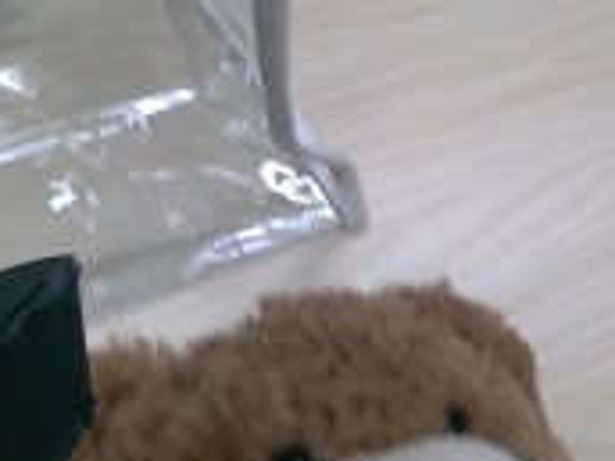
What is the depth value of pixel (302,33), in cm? 38.9
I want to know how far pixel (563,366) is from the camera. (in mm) 297
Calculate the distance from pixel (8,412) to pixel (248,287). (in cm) 23.3
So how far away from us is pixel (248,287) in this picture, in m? 0.309
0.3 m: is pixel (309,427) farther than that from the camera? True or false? false
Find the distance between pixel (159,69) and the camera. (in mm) 371
